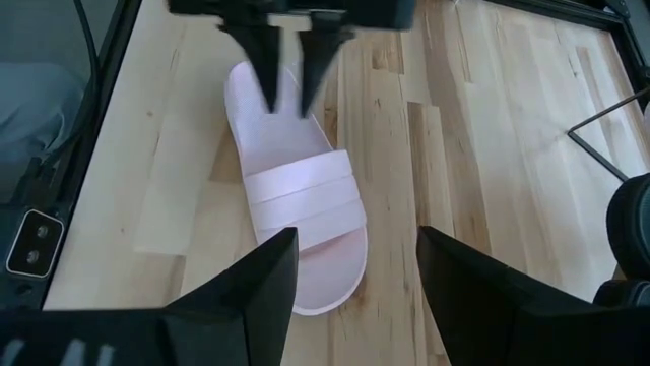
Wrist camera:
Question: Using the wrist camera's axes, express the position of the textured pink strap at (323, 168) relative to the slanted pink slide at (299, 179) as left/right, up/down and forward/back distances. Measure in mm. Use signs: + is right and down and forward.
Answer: (19, -9, 9)

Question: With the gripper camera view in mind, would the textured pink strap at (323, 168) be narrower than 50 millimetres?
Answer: Yes

